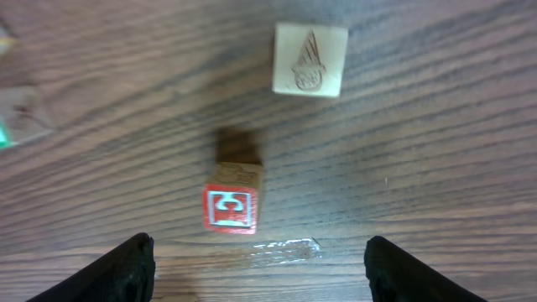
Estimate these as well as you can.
Between the white cube @ x=310, y=50 and the red-marked block, the greater distance from the camera belongs to the red-marked block.
For the red-marked block, the width is 30mm.
The span of the white cube @ x=310, y=50 from edge to edge is 30mm.
The white cube @ x=310, y=50 and the red-marked block @ x=232, y=189 are 78mm apart.
